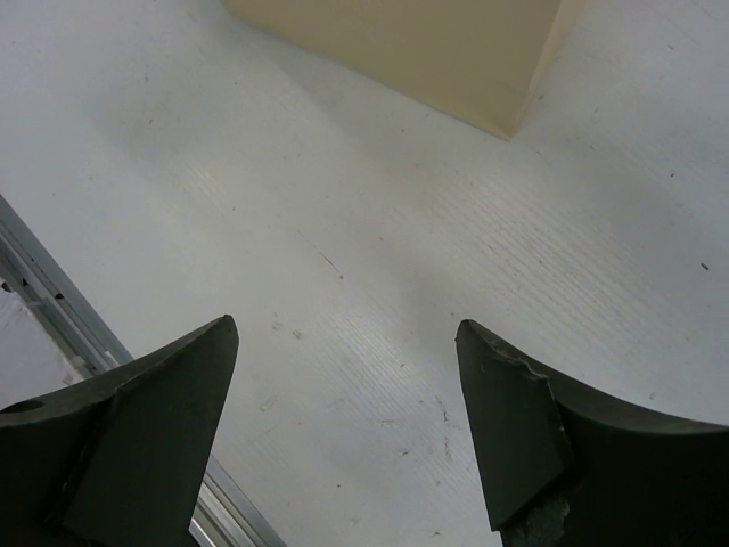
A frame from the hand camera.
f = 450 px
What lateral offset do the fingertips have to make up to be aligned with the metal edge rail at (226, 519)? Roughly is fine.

Left: 4 in

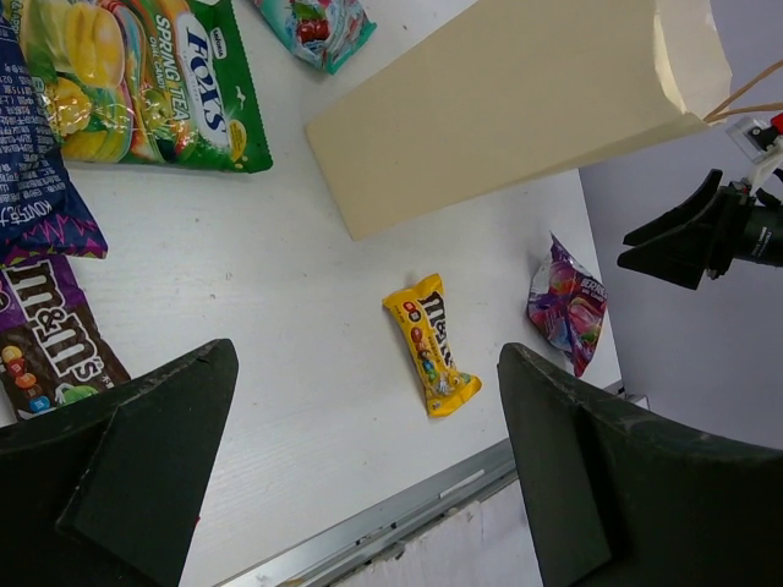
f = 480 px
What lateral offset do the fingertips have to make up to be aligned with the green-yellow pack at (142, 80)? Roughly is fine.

Left: 6 in

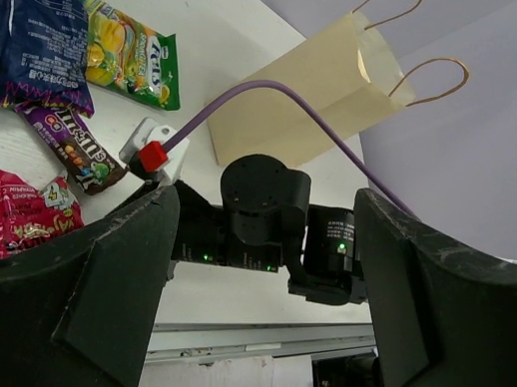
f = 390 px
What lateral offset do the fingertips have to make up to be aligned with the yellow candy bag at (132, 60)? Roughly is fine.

Left: 8 in

